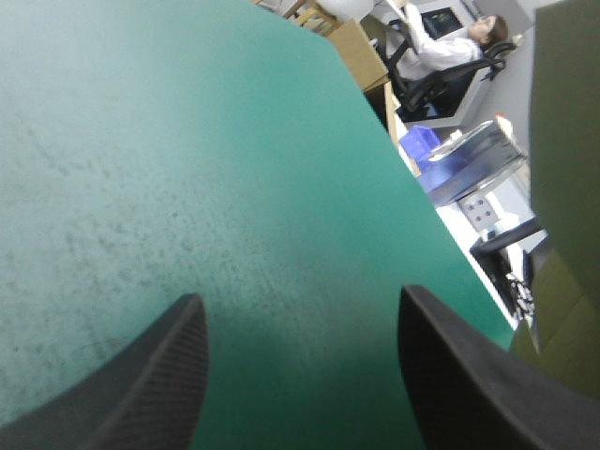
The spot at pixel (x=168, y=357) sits 8.9 centimeters from the camera.
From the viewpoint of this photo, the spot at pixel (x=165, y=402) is 8.7 centimeters away.
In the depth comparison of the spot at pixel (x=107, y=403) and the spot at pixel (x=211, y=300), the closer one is the spot at pixel (x=107, y=403).
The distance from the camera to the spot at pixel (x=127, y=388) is 7.5 centimeters.
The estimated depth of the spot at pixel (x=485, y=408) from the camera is 7.0 centimeters.
